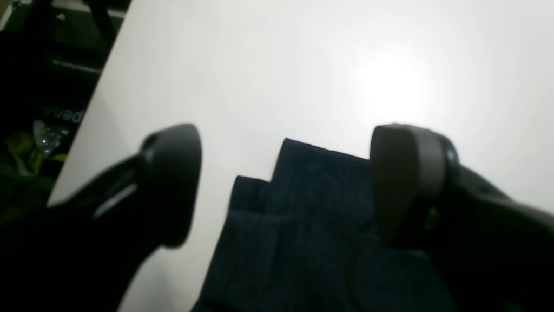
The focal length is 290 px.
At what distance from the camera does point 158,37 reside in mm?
307

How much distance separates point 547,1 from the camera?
22.0 centimetres

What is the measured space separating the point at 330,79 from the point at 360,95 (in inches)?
1.12

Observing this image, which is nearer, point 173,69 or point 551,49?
point 551,49

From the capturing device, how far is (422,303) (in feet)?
0.614

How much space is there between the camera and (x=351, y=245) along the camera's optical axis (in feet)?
0.683

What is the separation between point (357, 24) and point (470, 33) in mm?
89

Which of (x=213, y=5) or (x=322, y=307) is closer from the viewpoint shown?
(x=322, y=307)

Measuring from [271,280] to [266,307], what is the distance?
18 mm

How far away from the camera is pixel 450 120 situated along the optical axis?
0.210m

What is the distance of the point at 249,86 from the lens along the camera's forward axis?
0.857ft

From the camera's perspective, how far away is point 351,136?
22.4cm

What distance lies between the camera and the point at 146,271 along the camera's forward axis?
239 millimetres

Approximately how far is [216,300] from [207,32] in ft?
0.789

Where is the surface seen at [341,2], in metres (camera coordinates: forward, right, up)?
(0.265, 0.058, 0.137)

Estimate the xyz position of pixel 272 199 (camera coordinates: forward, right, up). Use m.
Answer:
(0.227, -0.003, -0.034)

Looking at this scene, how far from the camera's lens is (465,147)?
202 millimetres

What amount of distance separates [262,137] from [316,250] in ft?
0.321

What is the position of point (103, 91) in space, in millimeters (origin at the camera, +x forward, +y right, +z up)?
(300, -171, 63)

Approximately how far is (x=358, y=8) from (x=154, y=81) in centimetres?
20.0
